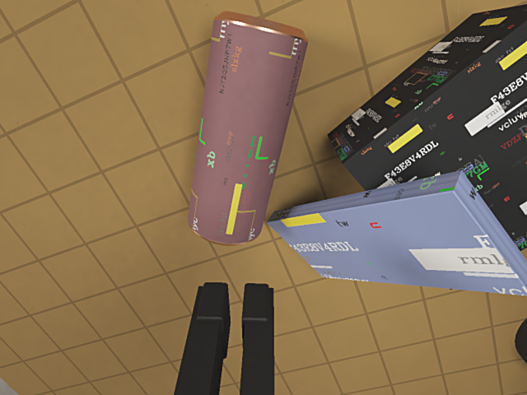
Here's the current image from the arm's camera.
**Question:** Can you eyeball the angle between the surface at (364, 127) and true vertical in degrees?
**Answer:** 0

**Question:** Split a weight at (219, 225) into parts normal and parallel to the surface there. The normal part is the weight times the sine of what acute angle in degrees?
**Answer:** 87

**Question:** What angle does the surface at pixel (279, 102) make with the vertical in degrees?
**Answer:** 46

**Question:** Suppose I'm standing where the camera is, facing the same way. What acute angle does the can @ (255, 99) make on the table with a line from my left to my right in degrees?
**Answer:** 78

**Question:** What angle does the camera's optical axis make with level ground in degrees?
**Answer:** 65

